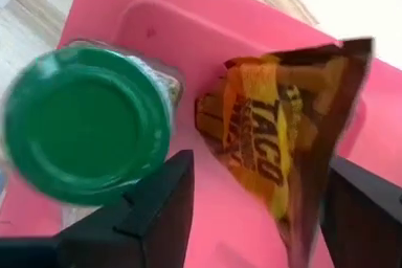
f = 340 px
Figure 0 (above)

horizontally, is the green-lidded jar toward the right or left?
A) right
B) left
B
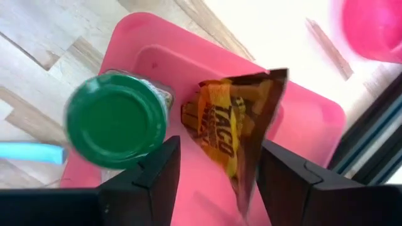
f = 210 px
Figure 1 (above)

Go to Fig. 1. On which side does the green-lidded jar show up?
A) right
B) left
B
